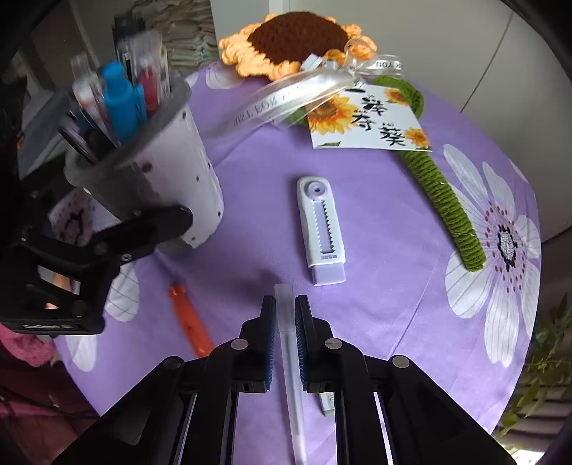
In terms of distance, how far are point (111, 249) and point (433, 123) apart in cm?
34.1

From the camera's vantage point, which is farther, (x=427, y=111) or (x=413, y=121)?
(x=427, y=111)

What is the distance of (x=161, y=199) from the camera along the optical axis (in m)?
0.091

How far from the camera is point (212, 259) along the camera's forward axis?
149mm

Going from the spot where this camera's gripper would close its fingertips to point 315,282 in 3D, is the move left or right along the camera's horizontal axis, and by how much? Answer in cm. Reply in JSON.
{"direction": "right", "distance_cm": 1.8}

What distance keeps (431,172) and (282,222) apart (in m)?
0.135

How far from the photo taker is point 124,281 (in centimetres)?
14.1

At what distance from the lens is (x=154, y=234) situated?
0.090m

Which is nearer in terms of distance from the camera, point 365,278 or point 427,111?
point 365,278

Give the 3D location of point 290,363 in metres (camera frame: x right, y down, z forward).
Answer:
(0.004, 0.073, 0.121)

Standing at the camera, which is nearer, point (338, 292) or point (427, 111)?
point (338, 292)

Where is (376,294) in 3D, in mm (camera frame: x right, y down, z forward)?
(65, 34, 142)

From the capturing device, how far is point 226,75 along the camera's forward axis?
232 millimetres

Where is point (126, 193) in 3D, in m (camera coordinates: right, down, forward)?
(-0.067, -0.022, 0.074)

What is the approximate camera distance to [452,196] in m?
0.143

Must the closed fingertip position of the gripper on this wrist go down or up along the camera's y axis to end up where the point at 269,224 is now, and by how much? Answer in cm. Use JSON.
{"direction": "up", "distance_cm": 5.1}

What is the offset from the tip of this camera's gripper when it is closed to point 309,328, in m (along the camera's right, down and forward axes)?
(0.009, -0.001, -0.041)

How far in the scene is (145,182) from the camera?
7.8cm

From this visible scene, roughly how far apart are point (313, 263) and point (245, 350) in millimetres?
76

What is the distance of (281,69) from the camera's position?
185 mm

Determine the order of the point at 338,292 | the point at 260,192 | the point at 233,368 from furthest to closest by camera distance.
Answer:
the point at 260,192
the point at 338,292
the point at 233,368

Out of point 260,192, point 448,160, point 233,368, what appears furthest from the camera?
point 448,160

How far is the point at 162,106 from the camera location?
6.4 centimetres

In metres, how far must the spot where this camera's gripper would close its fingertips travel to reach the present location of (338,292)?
0.038

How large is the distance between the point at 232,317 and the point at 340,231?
0.299 feet

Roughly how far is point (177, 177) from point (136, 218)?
0.027 metres
